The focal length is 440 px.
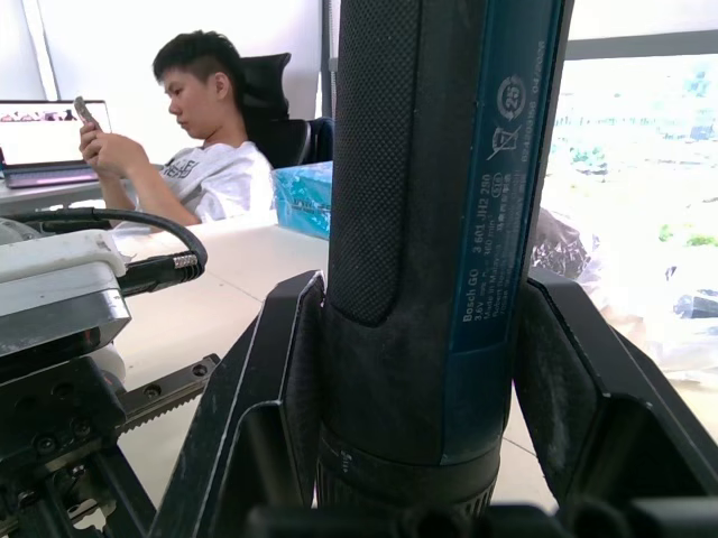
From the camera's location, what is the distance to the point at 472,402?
0.073 meters

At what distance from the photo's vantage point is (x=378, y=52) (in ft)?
0.201

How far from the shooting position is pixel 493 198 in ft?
0.209

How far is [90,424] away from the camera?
13.4 cm

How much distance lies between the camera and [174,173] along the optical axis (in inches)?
40.31

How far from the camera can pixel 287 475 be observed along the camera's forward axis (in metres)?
0.063

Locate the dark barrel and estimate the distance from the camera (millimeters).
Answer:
[438, 224], 64 millimeters

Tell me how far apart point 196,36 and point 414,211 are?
1123mm

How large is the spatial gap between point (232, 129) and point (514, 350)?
1078mm

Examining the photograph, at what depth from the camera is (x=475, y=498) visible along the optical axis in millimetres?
80

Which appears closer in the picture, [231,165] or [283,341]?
[283,341]

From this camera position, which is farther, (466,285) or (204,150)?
(204,150)

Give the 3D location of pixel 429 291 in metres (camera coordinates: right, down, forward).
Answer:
(0.011, 0.004, 0.067)

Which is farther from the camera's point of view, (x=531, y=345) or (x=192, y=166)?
(x=192, y=166)

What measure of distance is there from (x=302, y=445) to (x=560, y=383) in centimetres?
4.0

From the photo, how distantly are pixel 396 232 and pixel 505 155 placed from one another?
1.9 centimetres

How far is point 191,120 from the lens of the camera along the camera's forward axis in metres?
1.014

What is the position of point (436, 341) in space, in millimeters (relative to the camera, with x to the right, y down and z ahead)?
(12, 12, 69)
